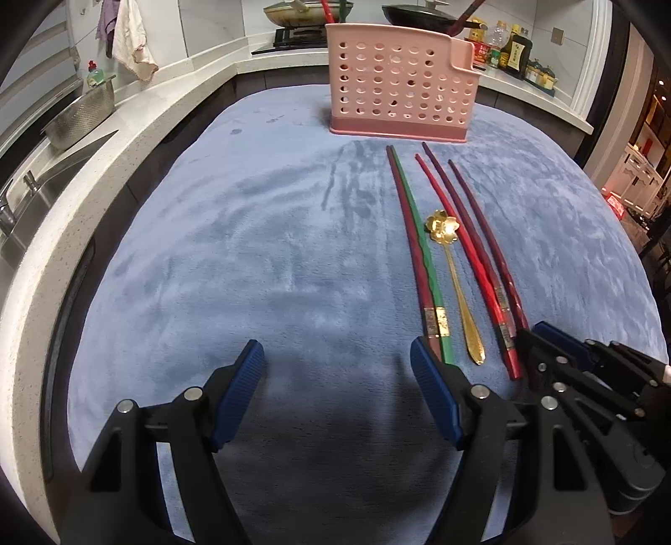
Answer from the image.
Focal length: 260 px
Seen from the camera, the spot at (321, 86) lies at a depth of 42.9cm.
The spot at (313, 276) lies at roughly 17.1cm from the camera.
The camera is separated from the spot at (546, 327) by 13.3cm.
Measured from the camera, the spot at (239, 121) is 33.1cm away.
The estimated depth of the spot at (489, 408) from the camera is 6.3cm.
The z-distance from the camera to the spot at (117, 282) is 17.0cm.
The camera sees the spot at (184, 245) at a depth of 18.8cm.
